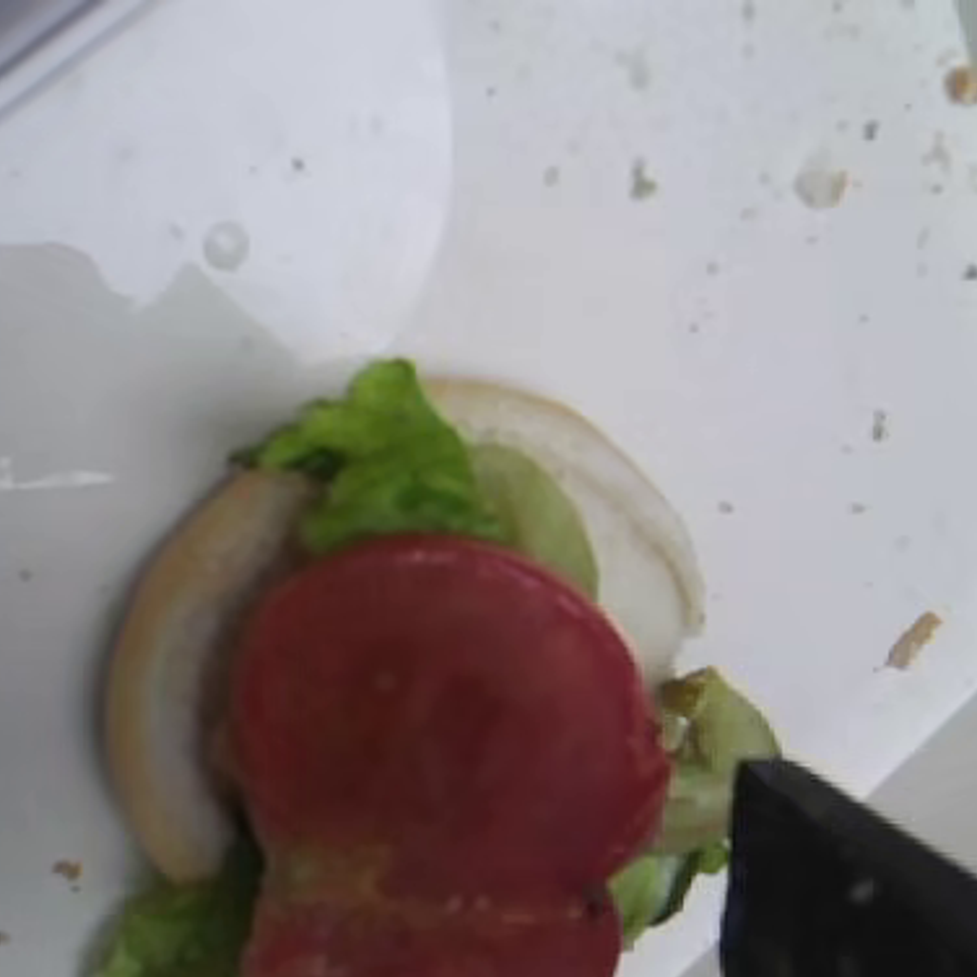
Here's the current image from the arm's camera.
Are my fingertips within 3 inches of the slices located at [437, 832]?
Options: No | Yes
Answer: Yes
